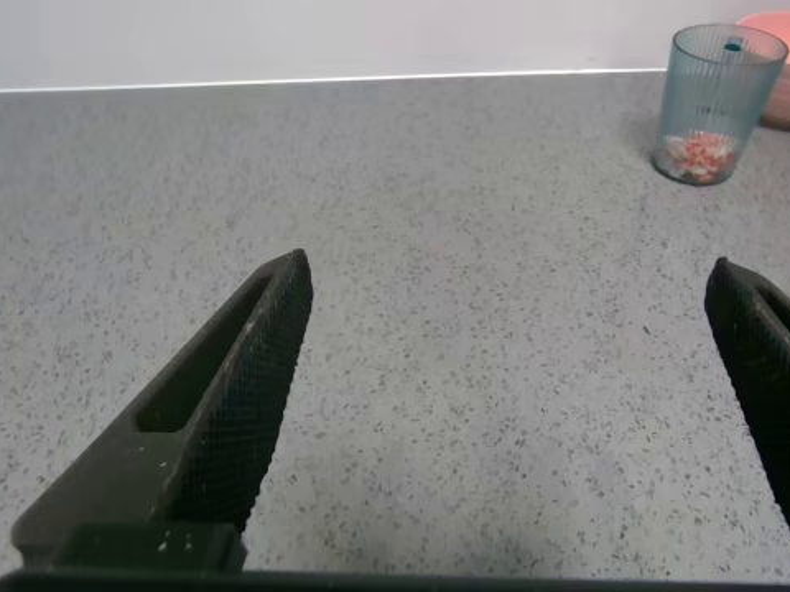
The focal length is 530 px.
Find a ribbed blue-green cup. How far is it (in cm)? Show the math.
Location: (718, 87)
Edges: (663, 94), (758, 113)
Size in pixels = sqrt((758 - 663)^2 + (113 - 94)^2) = 97 px
True size: about 7.3 cm
Distance from the camera = focal length * true size / size in pixels = 530 * 7.3 / 97 = 39.9 cm
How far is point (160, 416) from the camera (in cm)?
7.8
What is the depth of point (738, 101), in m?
0.400
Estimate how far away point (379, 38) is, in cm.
60.8
